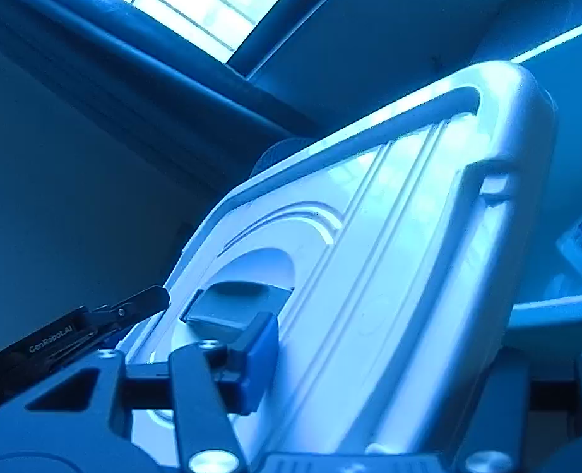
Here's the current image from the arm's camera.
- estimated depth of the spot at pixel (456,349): 8.6 centimetres
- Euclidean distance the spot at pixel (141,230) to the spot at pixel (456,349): 166.0 centimetres
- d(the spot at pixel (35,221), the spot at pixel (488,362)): 170.4 centimetres
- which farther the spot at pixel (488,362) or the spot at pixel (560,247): the spot at pixel (560,247)
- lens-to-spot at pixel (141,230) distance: 164.3 centimetres
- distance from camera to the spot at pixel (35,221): 150.0 centimetres
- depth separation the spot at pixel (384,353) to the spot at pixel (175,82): 100.4 centimetres
